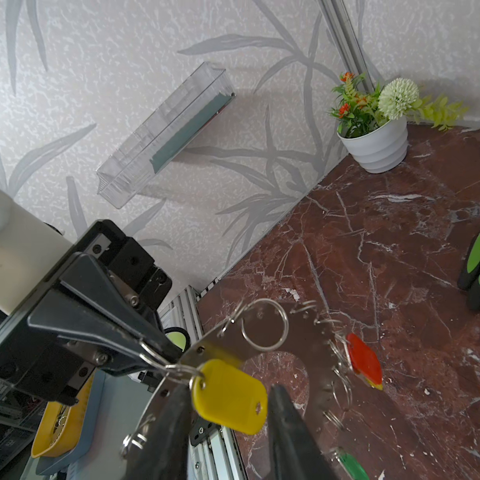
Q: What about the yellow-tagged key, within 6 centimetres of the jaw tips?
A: yes
